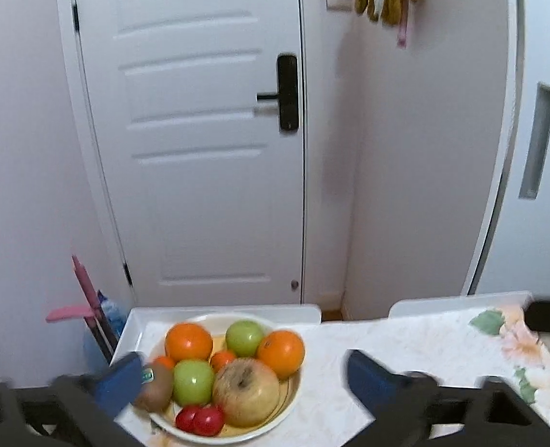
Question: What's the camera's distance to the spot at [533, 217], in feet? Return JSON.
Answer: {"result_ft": 1.7}

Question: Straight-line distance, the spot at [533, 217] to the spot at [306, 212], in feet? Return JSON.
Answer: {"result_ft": 3.1}

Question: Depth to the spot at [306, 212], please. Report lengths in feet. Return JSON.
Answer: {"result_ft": 4.6}

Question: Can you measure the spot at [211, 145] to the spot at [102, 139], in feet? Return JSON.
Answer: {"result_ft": 1.4}

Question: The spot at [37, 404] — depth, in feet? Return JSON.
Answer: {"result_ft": 0.2}

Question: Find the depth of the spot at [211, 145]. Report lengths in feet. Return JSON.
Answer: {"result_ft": 4.1}

